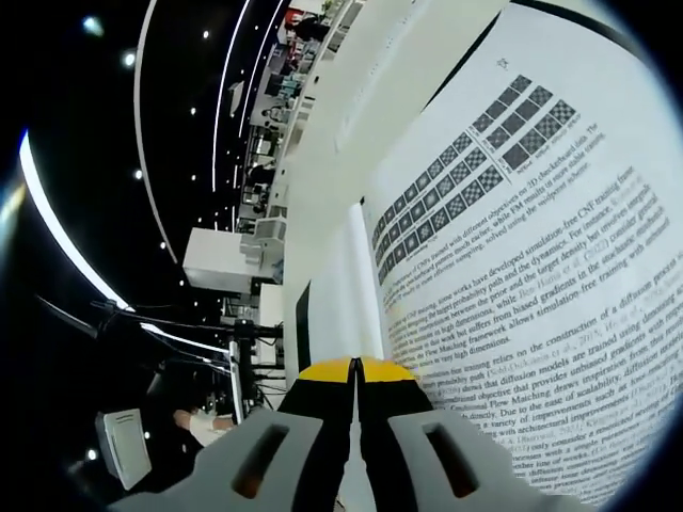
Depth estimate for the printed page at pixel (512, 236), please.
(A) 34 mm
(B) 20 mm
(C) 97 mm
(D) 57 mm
D
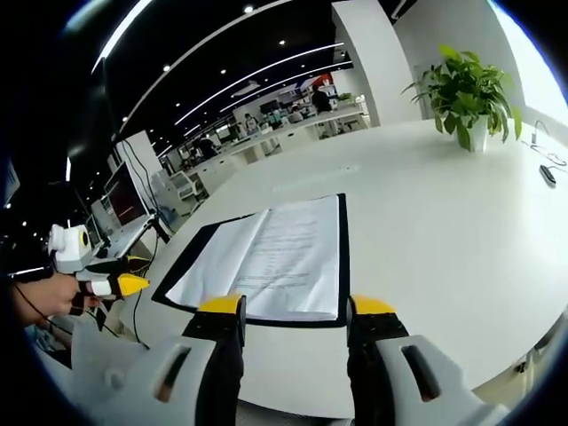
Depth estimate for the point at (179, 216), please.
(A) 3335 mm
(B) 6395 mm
A
